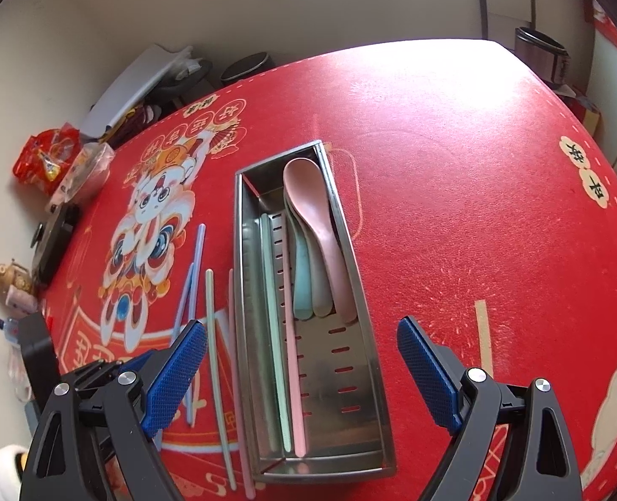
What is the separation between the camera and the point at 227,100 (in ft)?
1.510

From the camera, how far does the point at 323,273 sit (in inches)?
7.91

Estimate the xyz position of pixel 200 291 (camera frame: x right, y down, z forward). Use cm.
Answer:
(-11.4, 4.4, 26.0)

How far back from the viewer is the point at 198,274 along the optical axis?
270mm

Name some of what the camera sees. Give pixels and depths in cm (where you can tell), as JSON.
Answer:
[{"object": "pink chopstick", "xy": [293, 353], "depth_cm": 19.8}, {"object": "red printed tablecloth", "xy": [472, 185], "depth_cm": 21.4}, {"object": "pink spoon", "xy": [317, 210], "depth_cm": 21.9}, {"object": "green chopstick", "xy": [275, 334], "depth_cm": 20.8}, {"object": "steel utensil tray", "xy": [371, 401]}]

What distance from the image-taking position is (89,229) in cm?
45.0

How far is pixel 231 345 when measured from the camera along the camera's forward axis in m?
0.219

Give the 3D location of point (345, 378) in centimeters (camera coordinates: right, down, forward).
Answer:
(2.8, 9.6, 17.9)

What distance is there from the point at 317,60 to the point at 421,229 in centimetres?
43.0

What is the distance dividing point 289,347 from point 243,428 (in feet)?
0.275

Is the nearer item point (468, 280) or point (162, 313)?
point (468, 280)

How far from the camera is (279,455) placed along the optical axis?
0.517ft

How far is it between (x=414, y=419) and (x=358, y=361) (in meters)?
0.064

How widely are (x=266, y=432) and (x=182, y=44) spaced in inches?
57.39

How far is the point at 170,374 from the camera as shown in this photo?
0.250ft

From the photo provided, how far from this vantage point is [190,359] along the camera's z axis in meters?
0.094

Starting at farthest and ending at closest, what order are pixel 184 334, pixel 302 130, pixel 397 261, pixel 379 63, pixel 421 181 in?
1. pixel 379 63
2. pixel 302 130
3. pixel 421 181
4. pixel 397 261
5. pixel 184 334

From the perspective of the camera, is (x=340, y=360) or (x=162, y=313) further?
(x=162, y=313)
